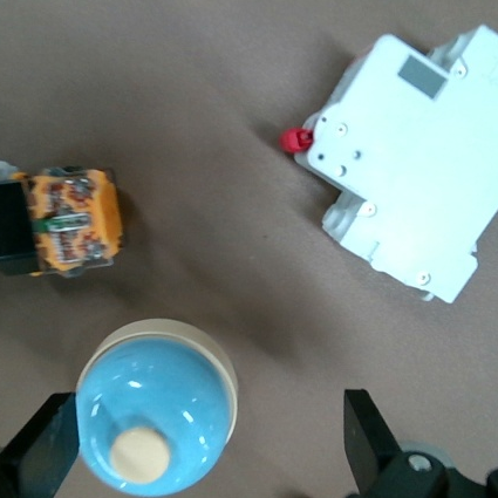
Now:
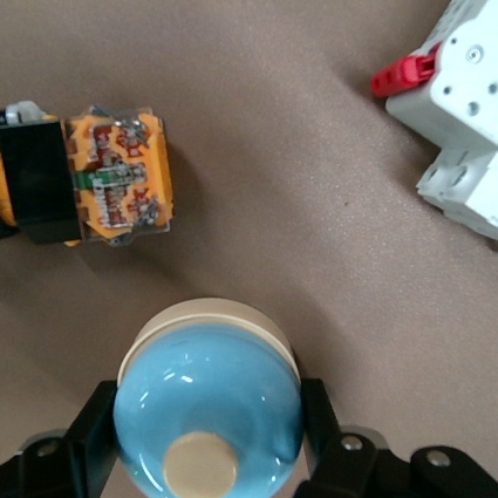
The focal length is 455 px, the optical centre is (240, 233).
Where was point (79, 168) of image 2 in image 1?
[38, 216]
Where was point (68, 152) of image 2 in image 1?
[29, 205]
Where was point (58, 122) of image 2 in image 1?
[19, 182]
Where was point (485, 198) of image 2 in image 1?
[355, 239]
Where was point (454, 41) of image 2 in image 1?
[324, 119]
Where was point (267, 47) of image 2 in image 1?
[196, 111]
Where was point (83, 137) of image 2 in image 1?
[42, 193]
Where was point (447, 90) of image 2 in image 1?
[320, 157]
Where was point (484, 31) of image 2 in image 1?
[347, 111]
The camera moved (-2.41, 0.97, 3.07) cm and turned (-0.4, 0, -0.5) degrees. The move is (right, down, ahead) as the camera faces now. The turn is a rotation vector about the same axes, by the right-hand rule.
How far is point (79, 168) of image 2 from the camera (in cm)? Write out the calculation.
In image 1: (38, 216)
Lens distortion: small
Without the rotation = (38, 216) rotated by (0.4, 0, 0.5) degrees = (38, 211)
Parallax in y = 211 − 168 = 43 px
Pixels from centre = 211 − 233 = -22 px
Depth = (focal length × move down − pixels from centre × move ahead) ÷ parallax = (455 × 0.97 − (-22) × 3.07) ÷ 43 = (441.35 − (-67.54)) ÷ 43 = 508.89 ÷ 43 = 11.8 cm
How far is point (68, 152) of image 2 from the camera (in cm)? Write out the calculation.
In image 1: (29, 205)
Lens distortion: small
Without the rotation = (29, 205) rotated by (0.4, 0, 0.5) degrees = (29, 200)
Parallax in y = 200 − 152 = 48 px
Pixels from centre = 200 − 233 = -33 px
Depth = (focal length × move down − pixels from centre × move ahead) ÷ parallax = (455 × 0.97 − (-33) × 3.07) ÷ 48 = (441.35 − (-101.31)) ÷ 48 = 542.66 ÷ 48 = 11.3 cm
